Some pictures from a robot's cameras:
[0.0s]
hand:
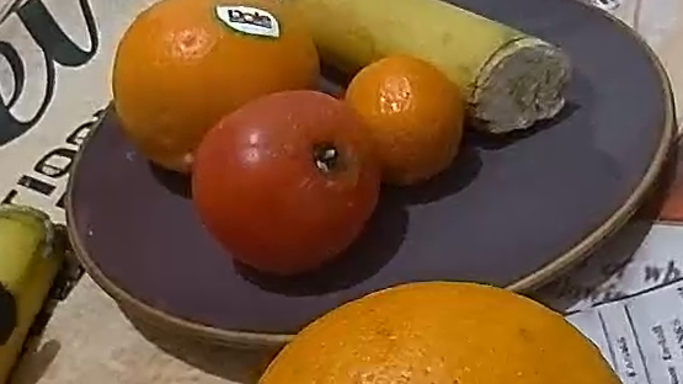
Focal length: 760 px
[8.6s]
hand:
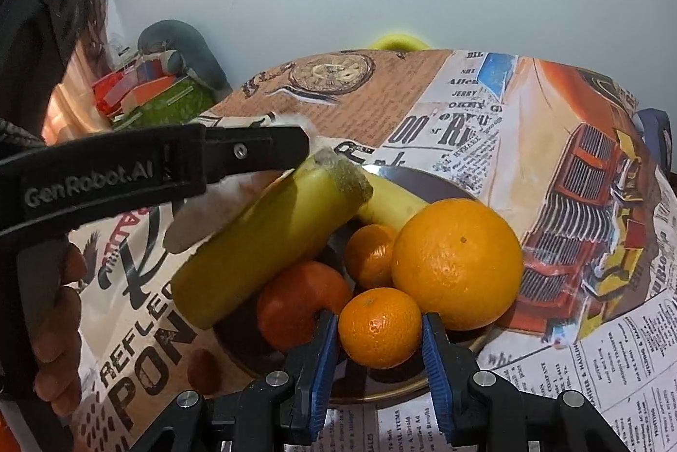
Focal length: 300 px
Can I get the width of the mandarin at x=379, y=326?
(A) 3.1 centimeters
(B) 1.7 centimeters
(A)
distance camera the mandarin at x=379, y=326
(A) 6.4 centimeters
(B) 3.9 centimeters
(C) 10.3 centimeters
(C)
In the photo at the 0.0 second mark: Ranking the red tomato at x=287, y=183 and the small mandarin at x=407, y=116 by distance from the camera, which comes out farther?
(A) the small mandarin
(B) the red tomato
(A)
